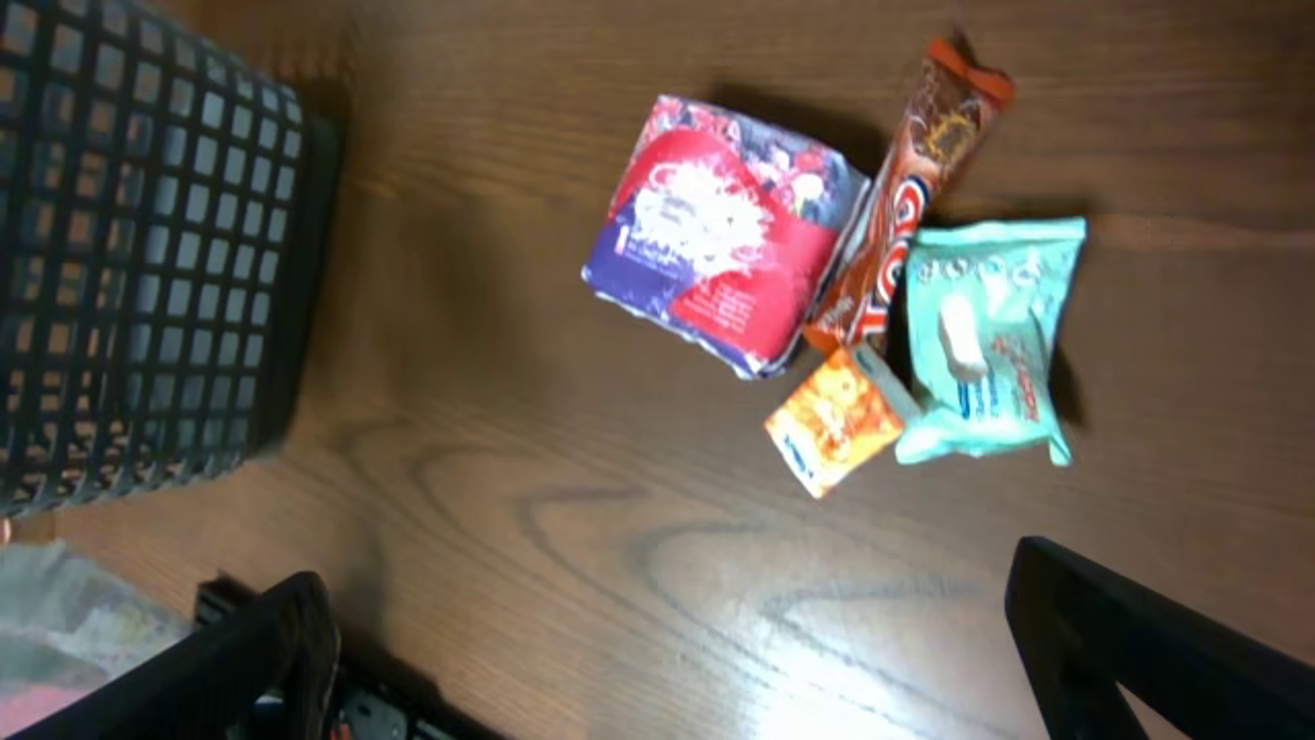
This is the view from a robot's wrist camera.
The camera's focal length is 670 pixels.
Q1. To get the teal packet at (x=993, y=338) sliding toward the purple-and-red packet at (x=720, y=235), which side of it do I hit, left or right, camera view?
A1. right

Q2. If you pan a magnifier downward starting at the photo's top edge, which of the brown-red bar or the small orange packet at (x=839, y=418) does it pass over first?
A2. the brown-red bar

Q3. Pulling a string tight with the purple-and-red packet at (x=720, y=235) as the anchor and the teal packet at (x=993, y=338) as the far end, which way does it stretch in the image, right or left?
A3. right

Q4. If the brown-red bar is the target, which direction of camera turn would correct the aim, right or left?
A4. right

